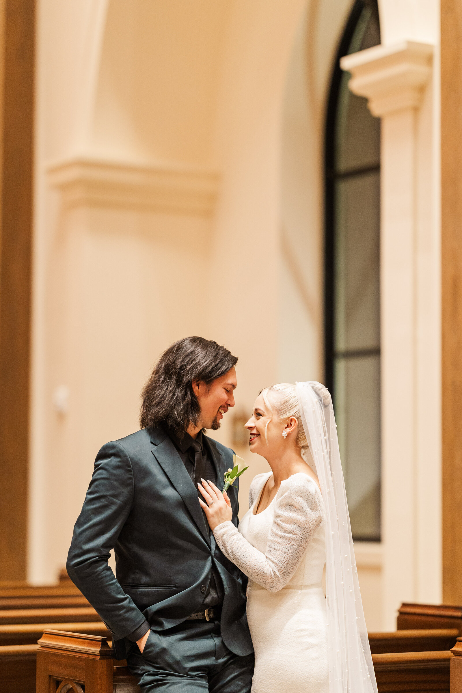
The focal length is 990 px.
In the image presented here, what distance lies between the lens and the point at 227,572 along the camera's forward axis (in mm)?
3326

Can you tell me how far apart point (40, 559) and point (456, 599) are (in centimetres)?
467

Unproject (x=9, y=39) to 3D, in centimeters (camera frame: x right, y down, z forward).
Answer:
(-193, -266, 858)

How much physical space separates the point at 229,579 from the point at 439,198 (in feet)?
9.35

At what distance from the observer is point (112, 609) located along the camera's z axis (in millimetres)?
3076

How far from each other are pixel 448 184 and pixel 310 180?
115 inches

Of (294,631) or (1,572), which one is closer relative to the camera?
(294,631)

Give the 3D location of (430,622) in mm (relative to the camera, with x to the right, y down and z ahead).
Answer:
(914, 1262, 4527)

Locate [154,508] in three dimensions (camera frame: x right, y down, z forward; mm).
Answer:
(-246, 520, 3182)

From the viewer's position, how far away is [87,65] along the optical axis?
8.47m

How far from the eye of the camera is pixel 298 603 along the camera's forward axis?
331 cm

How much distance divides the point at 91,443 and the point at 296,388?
5.11 meters

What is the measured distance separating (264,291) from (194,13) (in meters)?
2.51

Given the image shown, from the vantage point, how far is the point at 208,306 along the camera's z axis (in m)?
8.84

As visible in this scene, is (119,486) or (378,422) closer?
(119,486)

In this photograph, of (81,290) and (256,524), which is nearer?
(256,524)

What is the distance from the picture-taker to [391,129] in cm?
608

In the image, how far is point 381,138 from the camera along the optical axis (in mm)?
7691

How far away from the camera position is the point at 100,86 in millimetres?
8352

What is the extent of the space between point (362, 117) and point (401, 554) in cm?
395

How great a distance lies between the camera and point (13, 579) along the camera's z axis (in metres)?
8.30
